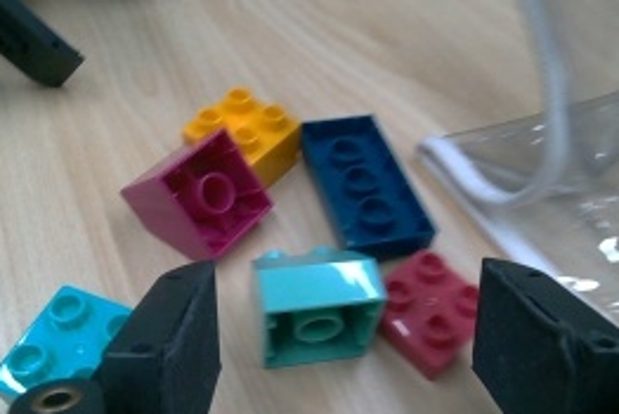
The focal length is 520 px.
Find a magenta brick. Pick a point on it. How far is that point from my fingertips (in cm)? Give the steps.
Where the fingertips would meet: pixel (347, 290), depth: about 11.2 cm
Magenta brick: pixel (197, 199), depth: about 16.1 cm
Ahead = object depth - fingertip depth = 16.1 - 11.2 = 4.9 cm
Right of the fingertips: about -4.3 cm
Down from the fingertips: about -2.5 cm
Distance = sqrt(ahead^2 + right^2 + down^2) = sqrt(4.9^2 + (-4.3)^2 + (-2.5)^2) = 7.0 cm
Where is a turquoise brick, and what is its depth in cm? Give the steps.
Position in the image: (322, 294)
Edge pixels: (262, 310), (385, 298)
Size in the image = sqrt((385 - 262)^2 + (310 - 298)^2) = 124 px
Physical size: about 3.1 cm
Distance from the camera = focal length * physical size / size in the image = 520 * 3.1 / 124 = 13.0 cm
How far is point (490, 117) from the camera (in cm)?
23.4
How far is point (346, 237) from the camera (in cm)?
17.1
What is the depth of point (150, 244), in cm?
17.5
